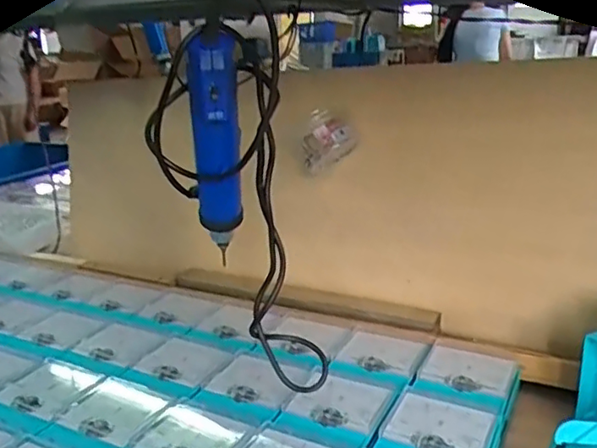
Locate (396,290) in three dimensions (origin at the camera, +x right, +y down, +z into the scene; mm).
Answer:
(127, 86, 796)

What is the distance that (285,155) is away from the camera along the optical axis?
0.771 metres

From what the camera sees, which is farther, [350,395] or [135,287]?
[135,287]

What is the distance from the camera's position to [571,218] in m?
0.733

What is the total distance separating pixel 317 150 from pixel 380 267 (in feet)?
0.572

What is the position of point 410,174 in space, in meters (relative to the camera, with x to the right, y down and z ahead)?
(0.145, -0.064, 0.793)

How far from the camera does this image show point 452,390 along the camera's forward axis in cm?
65.7

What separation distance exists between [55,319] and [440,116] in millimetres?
594

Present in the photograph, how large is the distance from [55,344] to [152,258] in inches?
22.32

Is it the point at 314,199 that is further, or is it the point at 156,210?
the point at 156,210

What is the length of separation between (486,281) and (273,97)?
41.6cm

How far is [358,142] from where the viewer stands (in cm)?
79.1

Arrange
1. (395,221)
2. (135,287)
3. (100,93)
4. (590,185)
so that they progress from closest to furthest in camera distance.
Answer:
1. (590,185)
2. (395,221)
3. (135,287)
4. (100,93)

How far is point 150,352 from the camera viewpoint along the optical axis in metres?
0.747

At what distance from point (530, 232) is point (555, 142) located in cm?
11.3

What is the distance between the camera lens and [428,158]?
78.8 centimetres

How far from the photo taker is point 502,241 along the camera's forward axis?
76.4cm

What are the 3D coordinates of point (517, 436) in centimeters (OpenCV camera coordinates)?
(23.9, 23.3, 67.2)

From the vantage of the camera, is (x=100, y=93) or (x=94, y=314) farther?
(x=100, y=93)

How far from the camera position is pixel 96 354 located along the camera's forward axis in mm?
756

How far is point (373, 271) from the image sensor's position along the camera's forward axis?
0.799 metres

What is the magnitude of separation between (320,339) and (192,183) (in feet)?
0.961

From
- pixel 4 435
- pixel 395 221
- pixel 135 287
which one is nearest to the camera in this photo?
pixel 4 435
